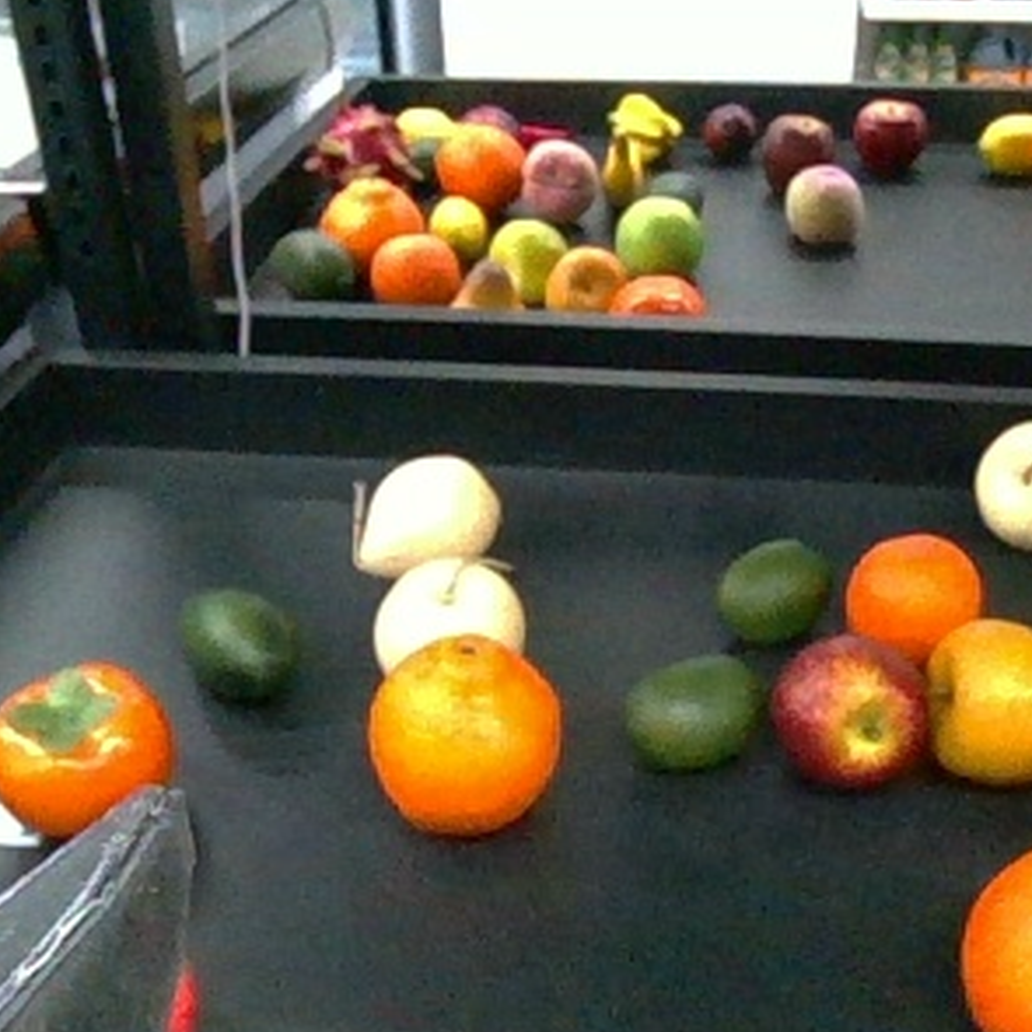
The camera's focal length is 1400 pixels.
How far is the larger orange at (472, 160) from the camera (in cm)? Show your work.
Actual size ≈ 9.9 cm
Opposite edges: (443, 147), (519, 182)
Apparent size = sqrt((519 - 443)^2 + (182 - 147)^2) = 84 px
Distance from the camera = focal length * actual size / apparent size = 1400 * 9.9 / 84 = 165.0 cm
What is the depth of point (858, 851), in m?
0.701
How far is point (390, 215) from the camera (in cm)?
140.9
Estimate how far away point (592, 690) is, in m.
0.821
